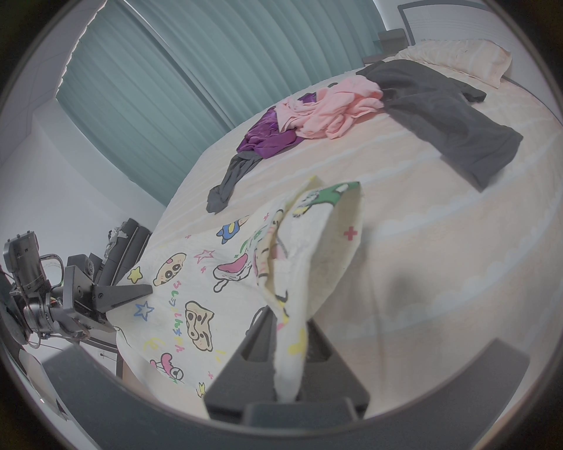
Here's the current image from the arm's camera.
Operator: How far is it from pixel 338,288 over to pixel 252,167 (mm)?
Robot: 333
Operator: Given 50 mm, is pixel 338,288 nearer the camera than that? Return a boolean.
Robot: False
Operator: Tell me how far into the scene pixel 167,214 sits, measured from the camera. Use mm.
Robot: 626
Operator: Range to pixel 375,166 (mm)?
Robot: 173
Operator: camera to pixel 405,127 distance pls
Use mm.
Robot: 179
